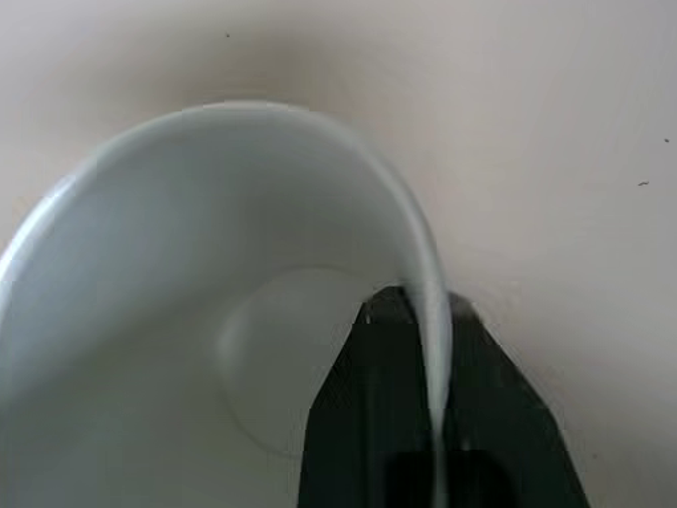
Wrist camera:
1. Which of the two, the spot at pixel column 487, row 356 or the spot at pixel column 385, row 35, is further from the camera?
spot at pixel column 385, row 35
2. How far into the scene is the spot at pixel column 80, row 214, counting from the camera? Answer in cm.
8.1
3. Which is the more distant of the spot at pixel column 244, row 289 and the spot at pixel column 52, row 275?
spot at pixel column 244, row 289
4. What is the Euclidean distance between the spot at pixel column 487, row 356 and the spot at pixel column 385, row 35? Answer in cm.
12.7
